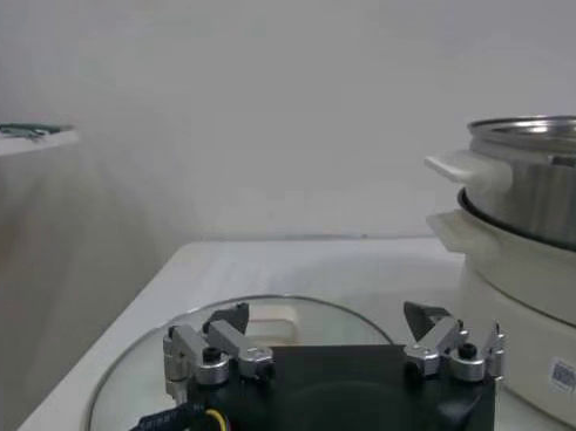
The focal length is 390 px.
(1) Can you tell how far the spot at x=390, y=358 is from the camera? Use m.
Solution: ~0.159 metres
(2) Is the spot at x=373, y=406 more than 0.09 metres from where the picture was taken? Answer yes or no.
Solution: yes
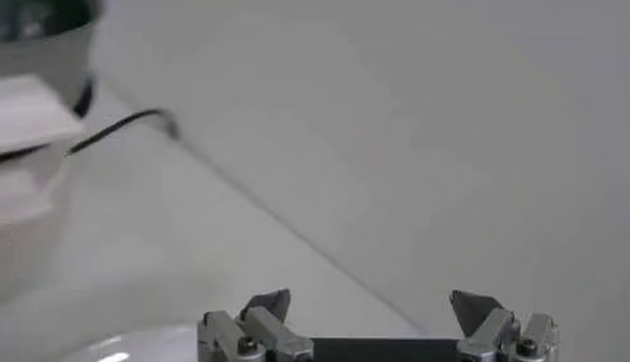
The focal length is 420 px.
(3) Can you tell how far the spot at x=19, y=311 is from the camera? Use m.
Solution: ~0.323 metres
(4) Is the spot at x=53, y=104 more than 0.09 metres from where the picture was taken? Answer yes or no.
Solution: yes
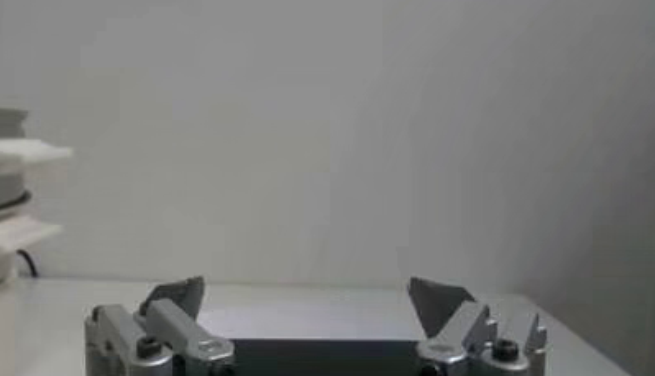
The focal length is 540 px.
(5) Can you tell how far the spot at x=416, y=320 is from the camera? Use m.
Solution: ~0.616 metres
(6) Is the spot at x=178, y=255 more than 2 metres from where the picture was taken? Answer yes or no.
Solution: no
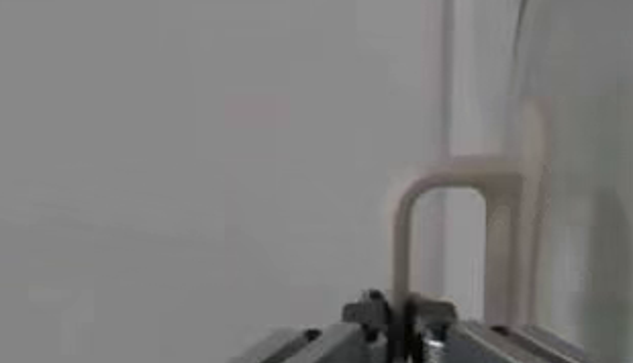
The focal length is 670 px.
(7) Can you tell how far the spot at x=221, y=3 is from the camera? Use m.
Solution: ~0.544 metres
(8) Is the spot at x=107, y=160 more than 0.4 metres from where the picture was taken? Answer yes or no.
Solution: yes
